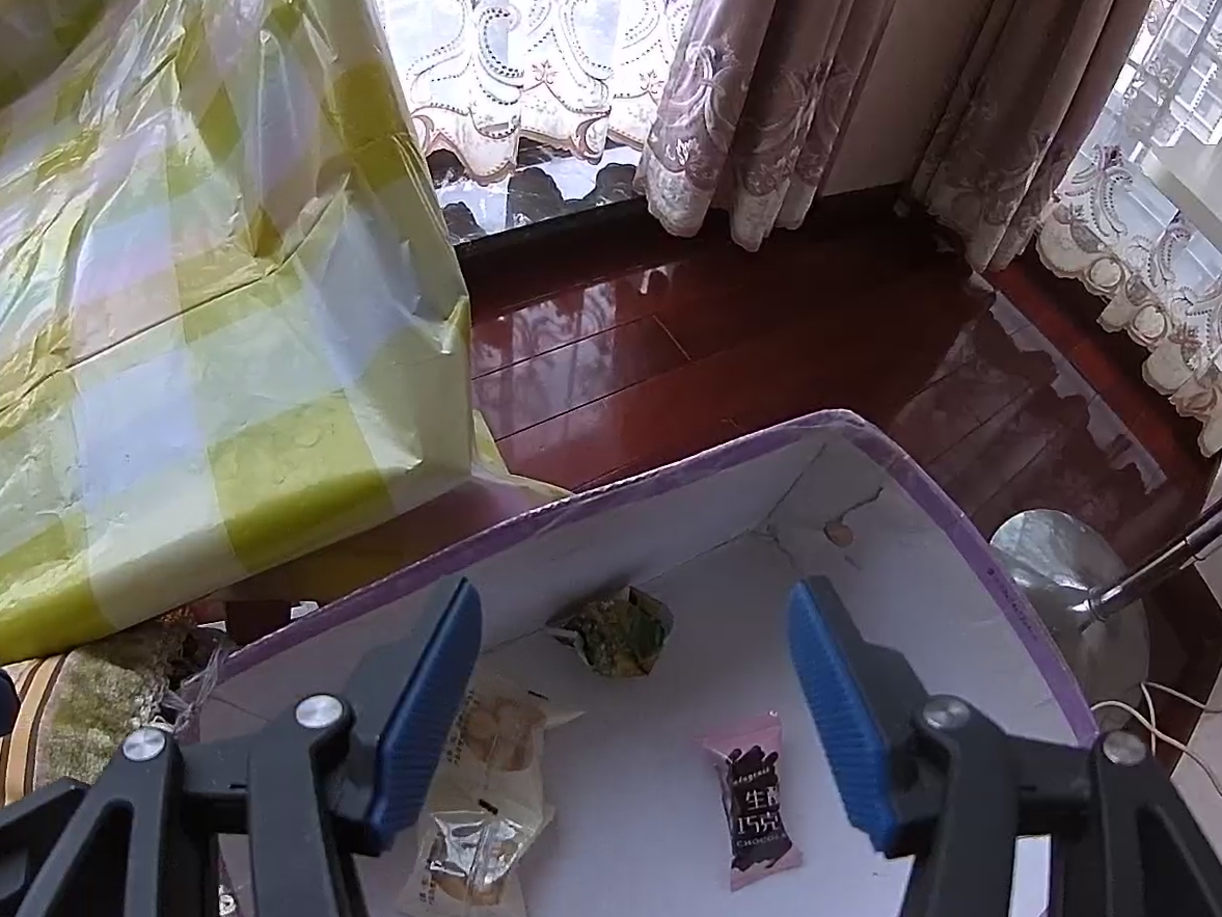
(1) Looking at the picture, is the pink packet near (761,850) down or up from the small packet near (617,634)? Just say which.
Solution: Down.
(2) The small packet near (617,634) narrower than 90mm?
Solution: Yes.
